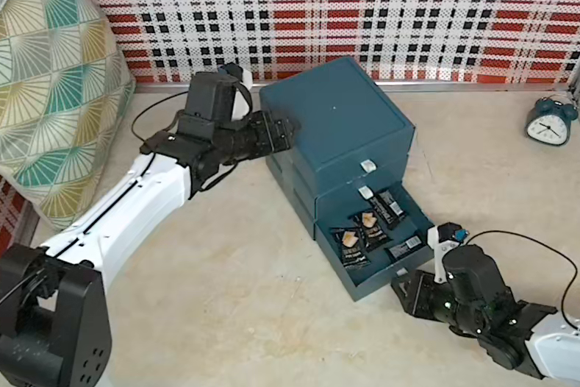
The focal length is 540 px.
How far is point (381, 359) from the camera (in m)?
0.863
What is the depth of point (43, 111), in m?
0.879
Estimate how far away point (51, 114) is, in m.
0.890
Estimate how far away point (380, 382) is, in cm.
84.5
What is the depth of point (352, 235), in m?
0.970
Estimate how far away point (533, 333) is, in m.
0.624
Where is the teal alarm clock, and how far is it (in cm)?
(550, 120), 109.3 cm
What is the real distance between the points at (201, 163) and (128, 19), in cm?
63.8
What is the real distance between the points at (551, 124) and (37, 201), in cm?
99.5
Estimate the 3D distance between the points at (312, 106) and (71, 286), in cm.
52.9
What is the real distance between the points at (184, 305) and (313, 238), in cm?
25.1
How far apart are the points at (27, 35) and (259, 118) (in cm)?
40.8
